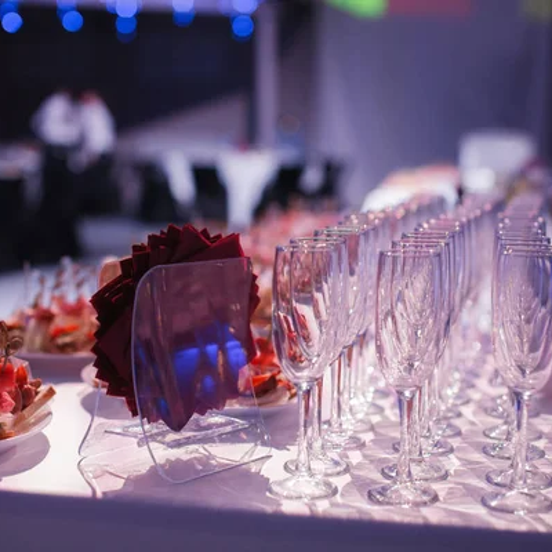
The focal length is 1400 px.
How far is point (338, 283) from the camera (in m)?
1.097
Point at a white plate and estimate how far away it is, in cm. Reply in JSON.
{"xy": [233, 406], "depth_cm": 125.2}
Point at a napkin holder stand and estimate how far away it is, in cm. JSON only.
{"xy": [173, 366], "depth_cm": 115.8}
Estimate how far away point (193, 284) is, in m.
1.172
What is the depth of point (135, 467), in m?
1.159
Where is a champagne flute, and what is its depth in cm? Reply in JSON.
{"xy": [526, 353], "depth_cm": 108.3}
